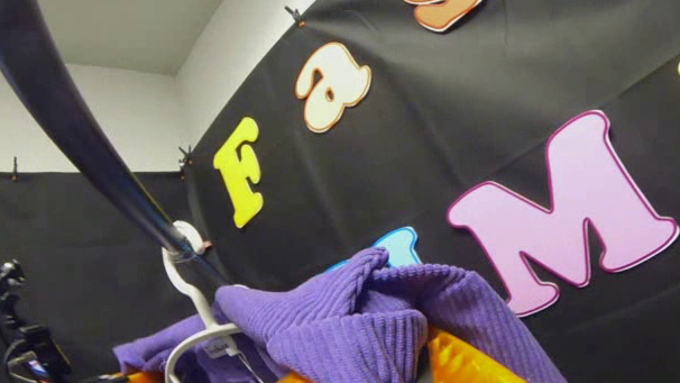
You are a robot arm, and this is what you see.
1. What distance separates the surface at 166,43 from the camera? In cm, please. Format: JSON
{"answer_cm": 212.9}
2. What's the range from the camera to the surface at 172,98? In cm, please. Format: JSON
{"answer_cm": 215.5}
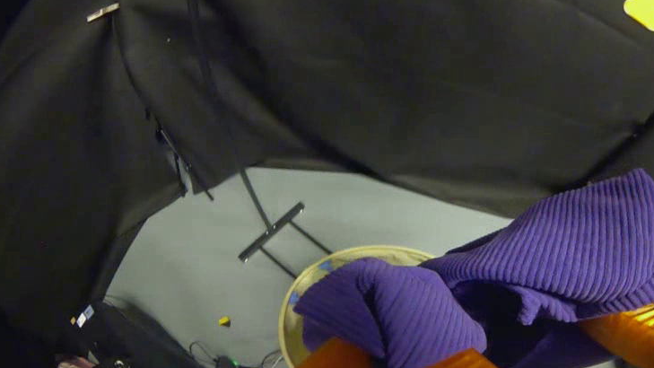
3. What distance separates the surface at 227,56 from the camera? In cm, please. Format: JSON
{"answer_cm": 70.9}
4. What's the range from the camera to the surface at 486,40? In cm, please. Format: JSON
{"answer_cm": 47.4}
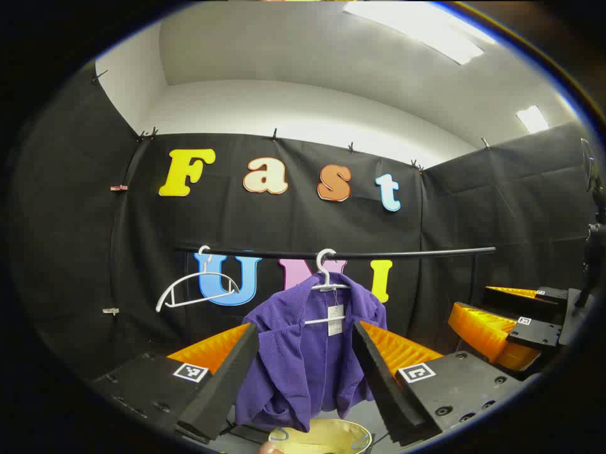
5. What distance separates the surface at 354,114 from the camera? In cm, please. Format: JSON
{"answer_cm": 187.7}
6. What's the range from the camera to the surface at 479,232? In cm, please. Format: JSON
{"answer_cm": 74.0}
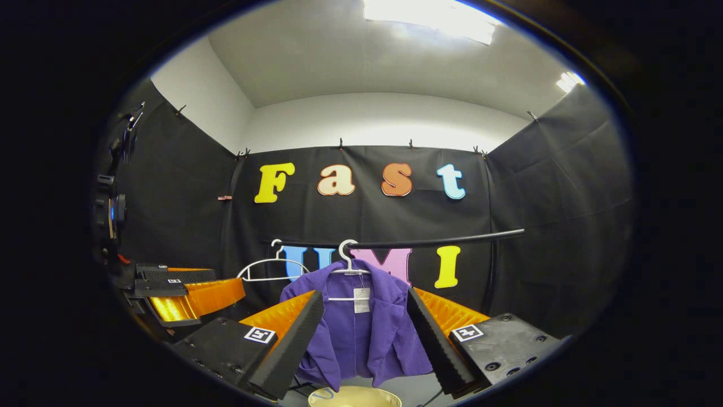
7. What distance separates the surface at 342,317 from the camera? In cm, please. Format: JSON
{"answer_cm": 42.1}
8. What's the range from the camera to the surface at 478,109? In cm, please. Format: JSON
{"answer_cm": 180.5}
